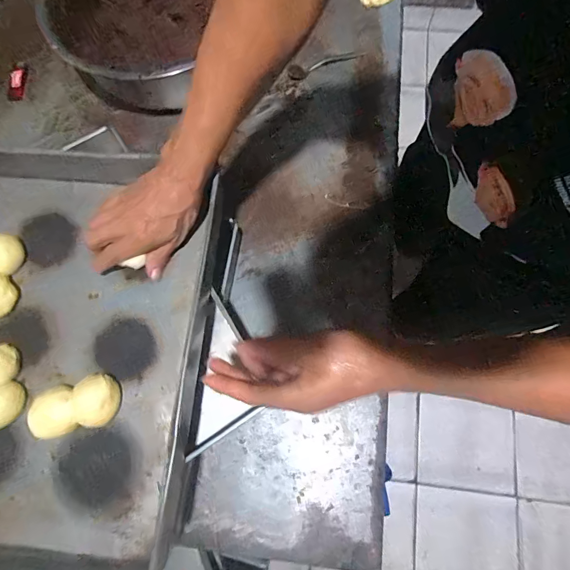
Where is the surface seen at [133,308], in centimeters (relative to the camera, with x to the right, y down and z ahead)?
(-18.7, 2.9, 47.2)

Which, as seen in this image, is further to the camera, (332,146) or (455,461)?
(455,461)

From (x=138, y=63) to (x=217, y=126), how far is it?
1.520 feet

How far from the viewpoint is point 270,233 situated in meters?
0.616

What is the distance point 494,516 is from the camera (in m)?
1.128

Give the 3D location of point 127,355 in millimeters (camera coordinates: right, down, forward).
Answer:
(-187, 83, 451)

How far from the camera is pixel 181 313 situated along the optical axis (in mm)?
462

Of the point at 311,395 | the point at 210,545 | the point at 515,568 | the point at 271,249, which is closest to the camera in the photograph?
the point at 311,395

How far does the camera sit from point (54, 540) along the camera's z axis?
1.272 feet

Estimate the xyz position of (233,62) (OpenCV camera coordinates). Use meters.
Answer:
(-0.046, -0.199, 0.344)

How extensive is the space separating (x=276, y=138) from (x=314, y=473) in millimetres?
539

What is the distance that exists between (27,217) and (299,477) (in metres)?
0.507

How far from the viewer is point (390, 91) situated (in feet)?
2.274

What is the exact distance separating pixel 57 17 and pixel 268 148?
40.4cm

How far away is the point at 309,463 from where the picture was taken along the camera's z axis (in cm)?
52.1

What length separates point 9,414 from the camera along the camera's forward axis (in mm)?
423

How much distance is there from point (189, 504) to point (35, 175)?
493 millimetres

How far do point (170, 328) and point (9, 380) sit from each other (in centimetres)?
18.3

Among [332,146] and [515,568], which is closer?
[332,146]

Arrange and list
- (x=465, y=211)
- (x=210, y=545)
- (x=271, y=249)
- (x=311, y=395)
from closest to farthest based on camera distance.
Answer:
(x=311, y=395)
(x=465, y=211)
(x=210, y=545)
(x=271, y=249)

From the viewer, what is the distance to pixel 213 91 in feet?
1.195

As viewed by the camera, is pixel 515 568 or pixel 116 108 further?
pixel 515 568

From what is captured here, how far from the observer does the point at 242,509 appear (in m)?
0.506
